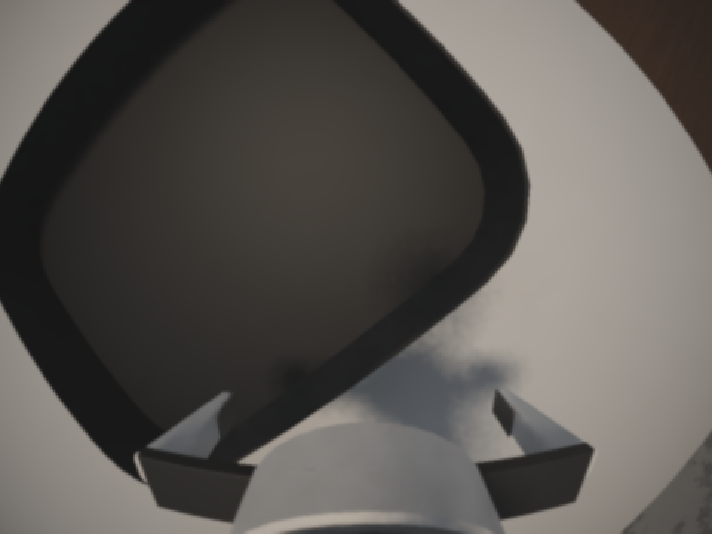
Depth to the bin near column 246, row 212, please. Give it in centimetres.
approximately 19.4 centimetres
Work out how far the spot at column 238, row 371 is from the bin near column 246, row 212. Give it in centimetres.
approximately 10.0 centimetres
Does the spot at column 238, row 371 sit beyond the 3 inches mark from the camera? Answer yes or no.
yes
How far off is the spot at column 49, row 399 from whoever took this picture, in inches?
approximately 8.9 inches
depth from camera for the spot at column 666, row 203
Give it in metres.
approximately 0.186 metres
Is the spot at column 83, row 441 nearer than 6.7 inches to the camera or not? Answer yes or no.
no
